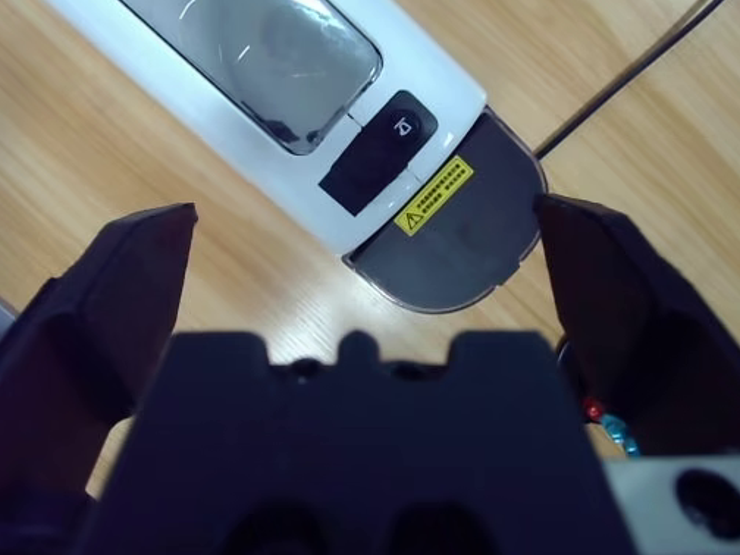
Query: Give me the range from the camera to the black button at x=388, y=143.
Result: 6.3 in
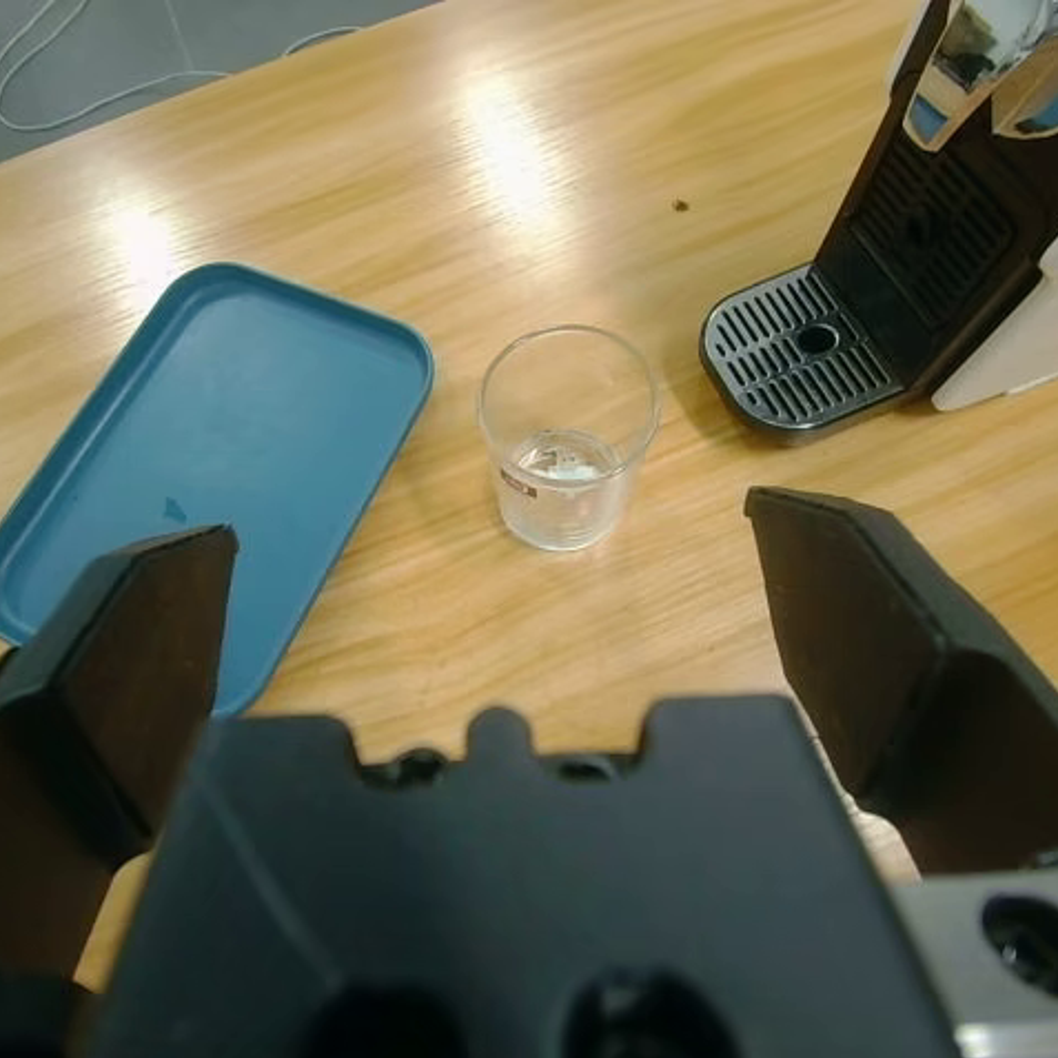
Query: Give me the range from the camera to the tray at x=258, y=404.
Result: 14.3 in
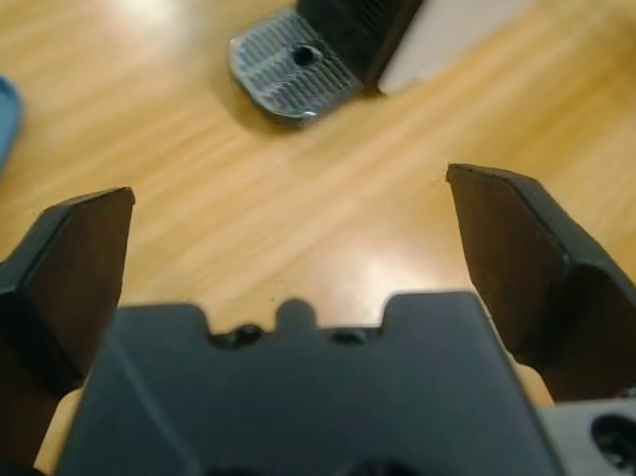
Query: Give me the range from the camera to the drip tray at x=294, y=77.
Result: 11.3 in
